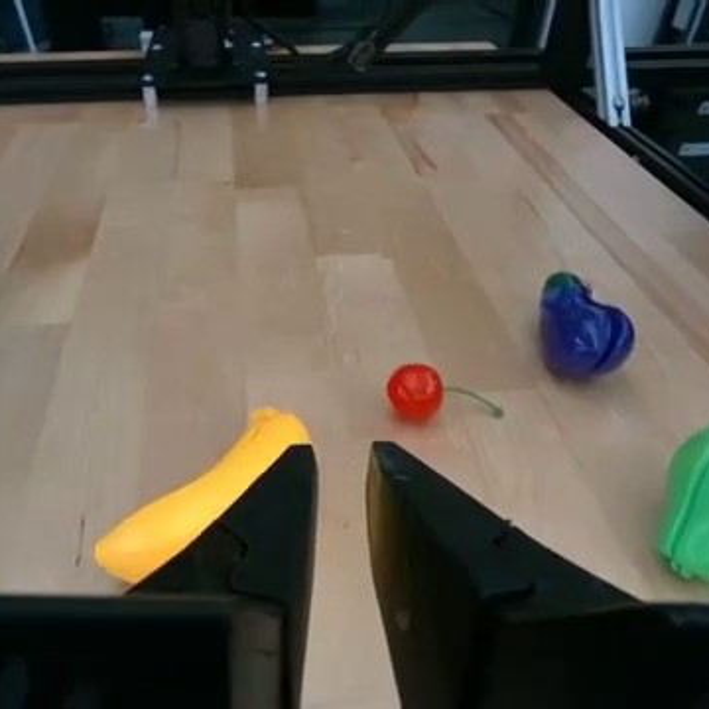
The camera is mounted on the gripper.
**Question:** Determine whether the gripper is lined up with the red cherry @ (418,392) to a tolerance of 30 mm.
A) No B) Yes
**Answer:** A

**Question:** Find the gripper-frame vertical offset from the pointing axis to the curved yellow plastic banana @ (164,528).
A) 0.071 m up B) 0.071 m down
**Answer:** B

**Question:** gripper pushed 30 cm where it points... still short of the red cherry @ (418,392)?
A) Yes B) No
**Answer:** B

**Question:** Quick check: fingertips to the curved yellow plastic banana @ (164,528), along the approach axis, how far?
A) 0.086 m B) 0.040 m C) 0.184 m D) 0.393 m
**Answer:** A

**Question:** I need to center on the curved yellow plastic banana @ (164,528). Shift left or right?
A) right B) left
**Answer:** B

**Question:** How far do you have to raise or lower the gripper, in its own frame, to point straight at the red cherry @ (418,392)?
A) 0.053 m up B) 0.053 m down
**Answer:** B

